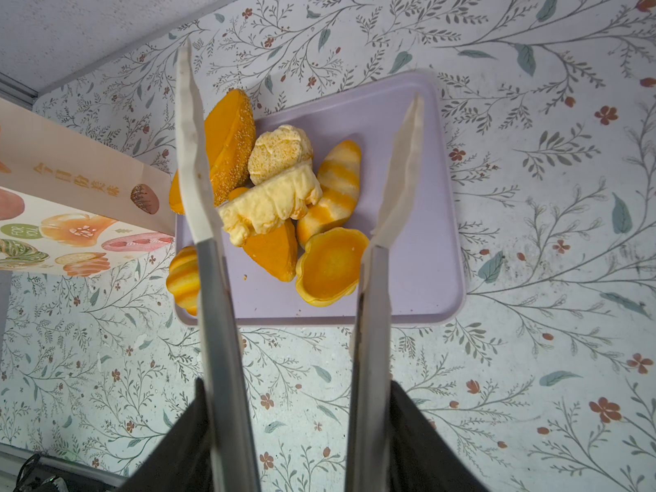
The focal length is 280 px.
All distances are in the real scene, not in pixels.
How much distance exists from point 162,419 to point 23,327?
0.400 m

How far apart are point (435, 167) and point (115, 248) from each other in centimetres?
45.8

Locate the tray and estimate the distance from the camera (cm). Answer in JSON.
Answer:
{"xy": [415, 255], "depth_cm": 31.4}

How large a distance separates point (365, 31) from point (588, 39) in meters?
0.233

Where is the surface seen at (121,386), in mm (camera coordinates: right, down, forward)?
(-331, 211, 415)

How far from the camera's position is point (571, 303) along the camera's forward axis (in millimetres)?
275

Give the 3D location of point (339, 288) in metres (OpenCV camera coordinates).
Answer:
(0.011, 0.041, 0.288)

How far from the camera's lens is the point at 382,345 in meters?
0.079

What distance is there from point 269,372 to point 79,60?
2.475ft

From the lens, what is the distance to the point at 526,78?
0.306m

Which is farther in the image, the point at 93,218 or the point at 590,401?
the point at 93,218

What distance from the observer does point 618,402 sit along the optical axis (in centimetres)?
25.9

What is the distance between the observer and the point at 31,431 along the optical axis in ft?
1.523

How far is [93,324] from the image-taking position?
17.69 inches

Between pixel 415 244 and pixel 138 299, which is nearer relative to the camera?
pixel 415 244

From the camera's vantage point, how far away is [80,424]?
43.0cm

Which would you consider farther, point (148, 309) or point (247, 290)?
point (148, 309)

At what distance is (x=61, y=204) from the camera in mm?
275
